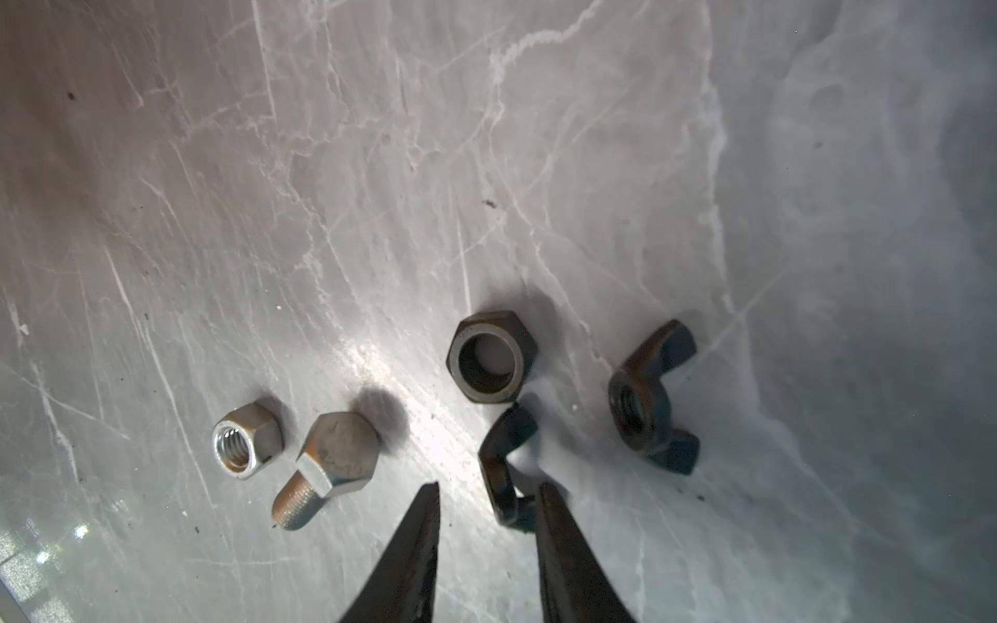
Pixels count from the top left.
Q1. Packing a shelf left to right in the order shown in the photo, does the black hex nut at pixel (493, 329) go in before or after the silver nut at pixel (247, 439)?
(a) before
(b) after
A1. (b)

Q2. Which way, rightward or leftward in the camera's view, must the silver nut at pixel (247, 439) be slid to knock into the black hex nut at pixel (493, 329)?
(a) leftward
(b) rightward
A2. (b)

